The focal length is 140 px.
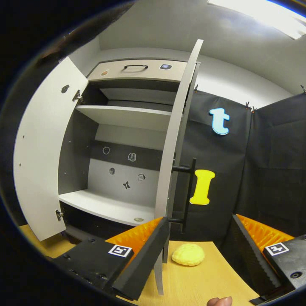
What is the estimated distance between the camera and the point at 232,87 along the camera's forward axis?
1.300 m

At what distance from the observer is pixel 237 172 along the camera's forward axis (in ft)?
3.233

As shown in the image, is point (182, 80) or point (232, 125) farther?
point (232, 125)

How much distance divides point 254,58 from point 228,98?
1.202 meters

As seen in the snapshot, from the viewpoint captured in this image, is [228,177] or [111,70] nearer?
[111,70]

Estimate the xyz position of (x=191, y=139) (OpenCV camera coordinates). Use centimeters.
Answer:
(29.3, -12.4, 102.7)

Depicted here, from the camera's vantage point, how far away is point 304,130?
1.438 ft

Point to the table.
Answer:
[201,285]

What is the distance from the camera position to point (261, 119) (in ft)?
2.980

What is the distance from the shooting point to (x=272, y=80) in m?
1.423

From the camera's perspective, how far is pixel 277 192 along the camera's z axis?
568mm

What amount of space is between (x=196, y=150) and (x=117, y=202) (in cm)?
71.7

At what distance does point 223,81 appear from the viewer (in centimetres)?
131.5

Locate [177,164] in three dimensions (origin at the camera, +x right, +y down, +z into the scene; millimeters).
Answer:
(73, 39, 411)

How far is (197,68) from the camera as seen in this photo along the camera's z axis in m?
0.473

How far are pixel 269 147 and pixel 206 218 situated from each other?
840mm

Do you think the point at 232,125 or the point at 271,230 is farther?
the point at 232,125

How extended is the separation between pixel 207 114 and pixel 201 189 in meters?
0.718
